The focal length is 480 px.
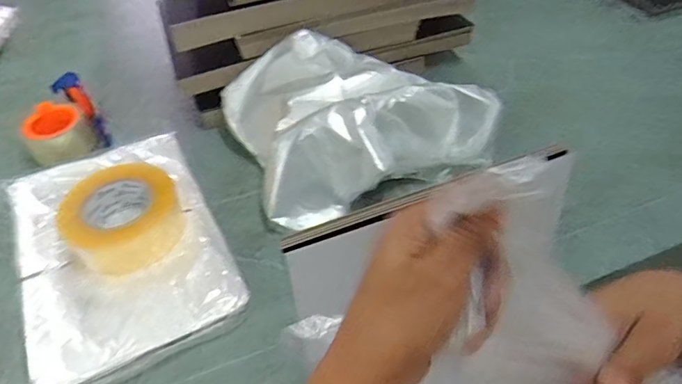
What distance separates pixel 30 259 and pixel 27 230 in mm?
49

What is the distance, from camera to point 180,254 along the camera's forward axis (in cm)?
55.7

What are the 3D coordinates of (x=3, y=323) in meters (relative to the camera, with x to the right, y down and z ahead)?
(-0.366, 0.143, 0.519)

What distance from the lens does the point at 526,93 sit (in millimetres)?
837

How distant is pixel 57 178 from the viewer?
0.639m

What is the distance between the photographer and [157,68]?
86.8 cm

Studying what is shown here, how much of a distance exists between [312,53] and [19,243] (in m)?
0.430

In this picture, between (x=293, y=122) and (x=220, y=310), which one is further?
(x=293, y=122)

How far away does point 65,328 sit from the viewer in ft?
1.625

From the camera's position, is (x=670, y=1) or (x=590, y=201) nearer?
(x=590, y=201)

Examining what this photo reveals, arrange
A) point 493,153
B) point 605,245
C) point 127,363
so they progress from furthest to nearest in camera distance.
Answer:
point 493,153
point 605,245
point 127,363

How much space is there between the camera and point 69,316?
505mm

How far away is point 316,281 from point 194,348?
19.8cm

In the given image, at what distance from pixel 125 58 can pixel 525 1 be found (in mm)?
831

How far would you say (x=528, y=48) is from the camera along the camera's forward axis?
3.232ft

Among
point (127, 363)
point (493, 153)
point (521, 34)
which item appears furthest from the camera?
point (521, 34)

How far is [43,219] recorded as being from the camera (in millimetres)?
596

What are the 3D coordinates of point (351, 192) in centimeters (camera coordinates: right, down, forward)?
(1.4, 0.0, 60.1)

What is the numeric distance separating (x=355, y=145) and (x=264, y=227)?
15.3cm

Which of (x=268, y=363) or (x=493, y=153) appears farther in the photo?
(x=493, y=153)

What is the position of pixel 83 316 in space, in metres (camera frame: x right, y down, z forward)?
(-0.271, 0.131, 0.504)

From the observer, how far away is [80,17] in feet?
3.287

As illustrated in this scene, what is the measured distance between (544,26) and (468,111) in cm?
51.6
